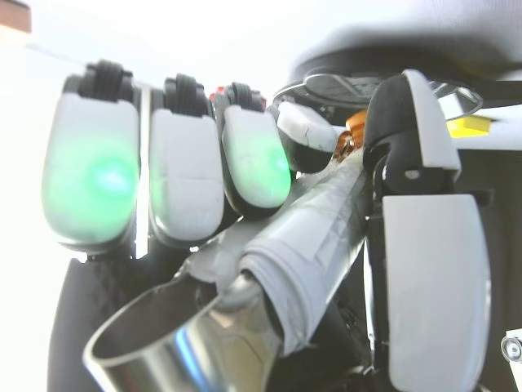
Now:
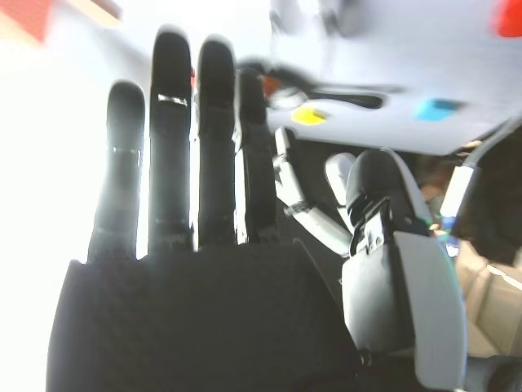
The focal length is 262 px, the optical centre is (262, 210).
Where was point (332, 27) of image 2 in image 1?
out of view
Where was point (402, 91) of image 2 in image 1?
out of view
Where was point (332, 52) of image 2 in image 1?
out of view
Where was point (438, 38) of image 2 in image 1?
out of view
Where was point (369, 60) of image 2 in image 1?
out of view
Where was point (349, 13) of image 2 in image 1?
out of view
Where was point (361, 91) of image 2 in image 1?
out of view
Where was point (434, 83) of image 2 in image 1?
out of view
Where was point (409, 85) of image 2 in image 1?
out of view
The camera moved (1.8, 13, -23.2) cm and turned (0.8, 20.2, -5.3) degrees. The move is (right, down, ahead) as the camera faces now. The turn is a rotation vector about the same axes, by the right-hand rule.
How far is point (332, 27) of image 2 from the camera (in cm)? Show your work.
Same point in image 1: out of view, so can't triangulate
Estimated depth ~ 26.5 cm
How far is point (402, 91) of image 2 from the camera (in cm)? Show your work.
Same point in image 1: out of view, so can't triangulate
Estimated depth ~ 37.6 cm
